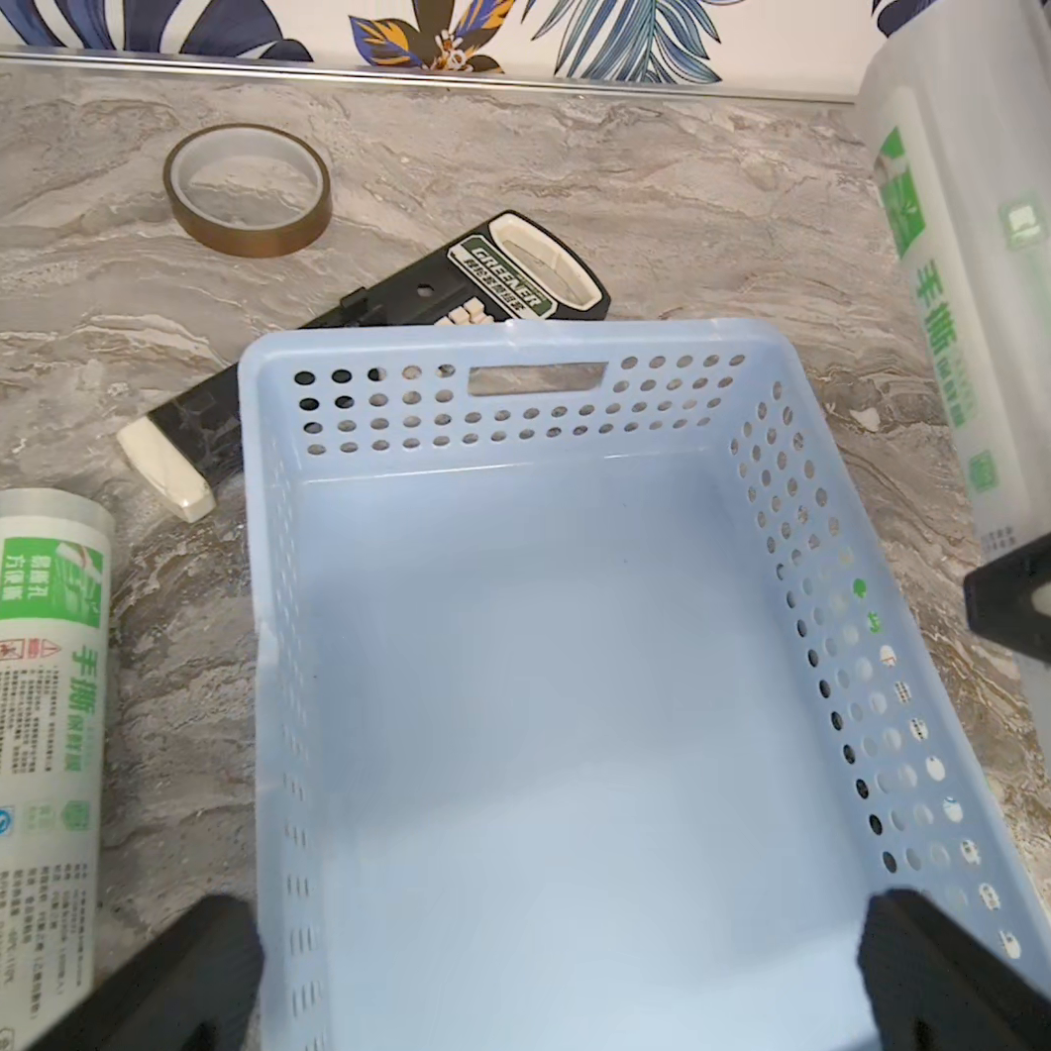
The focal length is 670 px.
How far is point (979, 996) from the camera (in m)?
0.073
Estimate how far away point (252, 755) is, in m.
0.273
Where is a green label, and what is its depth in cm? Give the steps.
Pixel: (52, 572)
Edge pixels: (48, 618), (54, 539)
Size in the image = √((54 − 48)² + (618 − 539)²) = 79 px
Real size ≈ 2.8 cm
Depth = focal length × real size / size in the image = 670 × 2.8 / 79 = 23.7 cm
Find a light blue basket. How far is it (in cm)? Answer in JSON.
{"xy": [612, 745], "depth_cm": 30.6}
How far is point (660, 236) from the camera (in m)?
0.475
